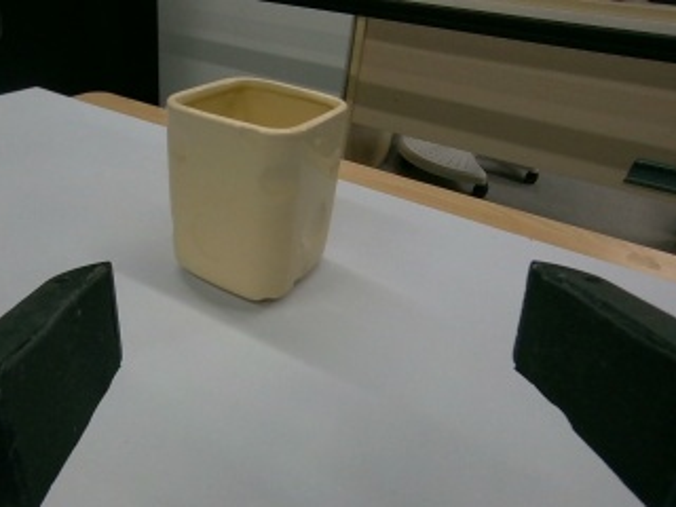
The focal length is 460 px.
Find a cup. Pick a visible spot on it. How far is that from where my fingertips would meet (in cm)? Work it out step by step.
Where the fingertips would meet: pixel (314, 279), depth ≈ 11.2 cm
Cup: pixel (254, 129), depth ≈ 21.3 cm
Ahead = object depth − fingertip depth = 21.3 − 11.2 = 10.1 cm
Right of the fingertips ≈ -2.0 cm
Down from the fingertips ≈ -6.4 cm
Total distance = √(ahead² + right² + down²) = √(10.1² + (-2.0)² + (-6.4)²) = 12.1 cm
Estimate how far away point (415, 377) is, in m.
0.239
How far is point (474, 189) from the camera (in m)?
1.863
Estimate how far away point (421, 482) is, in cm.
19.1
